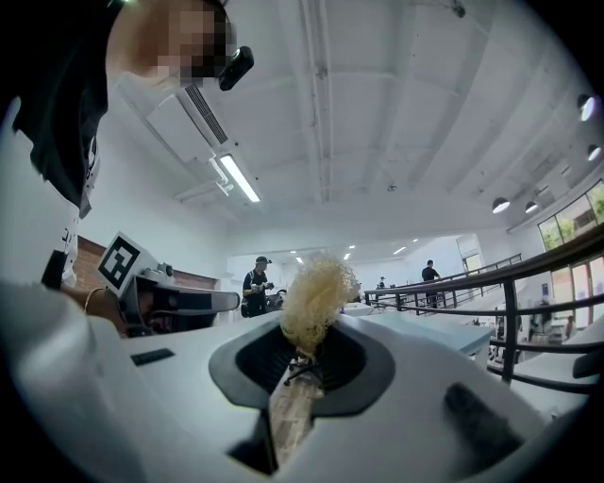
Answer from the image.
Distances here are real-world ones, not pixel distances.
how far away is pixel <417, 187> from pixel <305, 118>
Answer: The distance from pixel <305, 118> to pixel <417, 187> is 12.9 ft.
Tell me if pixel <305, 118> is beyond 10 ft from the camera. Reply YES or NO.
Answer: NO
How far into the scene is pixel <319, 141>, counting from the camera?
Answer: The camera depth at pixel <319, 141> is 7.0 ft.
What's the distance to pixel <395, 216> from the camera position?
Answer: The camera sees pixel <395, 216> at a depth of 11.8 ft.
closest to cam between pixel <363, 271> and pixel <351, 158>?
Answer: When pixel <363, 271> and pixel <351, 158> are compared by distance to the camera, the closer is pixel <351, 158>.
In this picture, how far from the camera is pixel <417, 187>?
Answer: Pixel <417, 187> lies at roughly 11.8 ft from the camera.
